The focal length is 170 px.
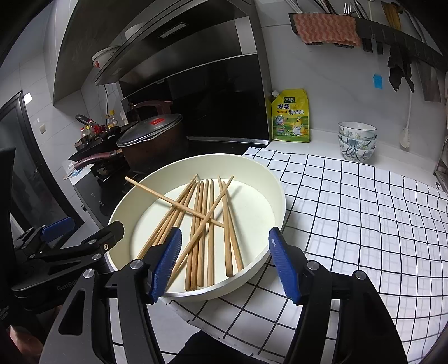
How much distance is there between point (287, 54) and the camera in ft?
1.250

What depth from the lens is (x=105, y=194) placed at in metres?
0.506

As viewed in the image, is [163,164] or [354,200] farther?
[163,164]

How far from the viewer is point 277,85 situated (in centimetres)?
47.0

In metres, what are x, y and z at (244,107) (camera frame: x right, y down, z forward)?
(0.062, -0.268, 0.505)

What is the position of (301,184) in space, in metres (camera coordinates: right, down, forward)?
(0.167, -0.015, 0.350)

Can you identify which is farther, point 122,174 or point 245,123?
point 122,174

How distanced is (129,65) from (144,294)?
3.026ft

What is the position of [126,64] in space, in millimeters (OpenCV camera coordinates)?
(-452, -583, 529)

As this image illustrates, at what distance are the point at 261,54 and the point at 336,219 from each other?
0.481m

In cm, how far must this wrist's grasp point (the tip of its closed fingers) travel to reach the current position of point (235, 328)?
13.3

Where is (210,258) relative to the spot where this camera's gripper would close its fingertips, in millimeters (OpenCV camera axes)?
(-22, 57, 100)

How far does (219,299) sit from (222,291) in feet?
0.167

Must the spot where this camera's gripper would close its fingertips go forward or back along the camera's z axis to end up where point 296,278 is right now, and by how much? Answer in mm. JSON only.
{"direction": "back", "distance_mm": 63}

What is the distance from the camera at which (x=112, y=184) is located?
55.5cm

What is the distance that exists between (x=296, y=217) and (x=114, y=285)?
289 mm

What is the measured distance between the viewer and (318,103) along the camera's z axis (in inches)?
16.99

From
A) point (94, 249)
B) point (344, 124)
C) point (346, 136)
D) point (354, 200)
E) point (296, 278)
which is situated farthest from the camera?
point (344, 124)

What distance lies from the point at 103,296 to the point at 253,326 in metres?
0.178

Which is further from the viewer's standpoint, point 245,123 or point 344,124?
point 245,123

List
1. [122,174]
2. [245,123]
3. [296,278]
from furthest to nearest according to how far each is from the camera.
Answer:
[122,174]
[245,123]
[296,278]

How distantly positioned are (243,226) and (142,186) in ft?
0.681

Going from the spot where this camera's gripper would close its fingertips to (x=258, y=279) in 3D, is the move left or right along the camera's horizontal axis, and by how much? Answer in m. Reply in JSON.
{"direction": "right", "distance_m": 0.045}

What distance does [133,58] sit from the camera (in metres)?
0.498

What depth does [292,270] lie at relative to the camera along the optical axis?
0.231ft

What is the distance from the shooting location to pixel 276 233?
0.106 meters

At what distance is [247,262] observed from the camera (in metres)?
0.218
